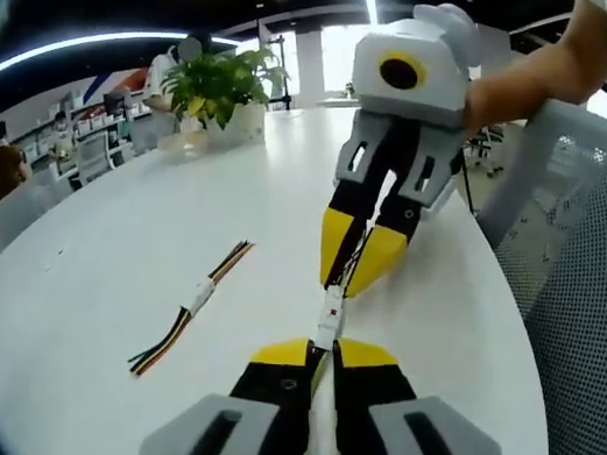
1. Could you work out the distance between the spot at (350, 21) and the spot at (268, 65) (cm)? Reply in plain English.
The 3D distance between the spot at (350, 21) and the spot at (268, 65) comes to 539.6 centimeters.
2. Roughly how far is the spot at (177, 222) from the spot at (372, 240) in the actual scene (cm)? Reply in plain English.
The spot at (177, 222) and the spot at (372, 240) sit about 26.2 centimeters from each other.
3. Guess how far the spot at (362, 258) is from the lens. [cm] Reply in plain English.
In this image, the depth of the spot at (362, 258) is roughly 13.9 centimeters.
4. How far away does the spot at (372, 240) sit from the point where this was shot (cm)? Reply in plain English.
The spot at (372, 240) sits 13.8 centimeters from the camera.
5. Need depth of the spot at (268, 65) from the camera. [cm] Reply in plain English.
The z-distance from the camera to the spot at (268, 65) is 63.8 centimeters.
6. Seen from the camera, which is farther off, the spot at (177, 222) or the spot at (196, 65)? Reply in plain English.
Of the spot at (177, 222) and the spot at (196, 65), the camera is farther from the spot at (196, 65).
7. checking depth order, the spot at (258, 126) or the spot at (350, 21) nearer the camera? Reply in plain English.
Looking at the spot at (258, 126) and the spot at (350, 21), the camera sits closer to the spot at (258, 126).
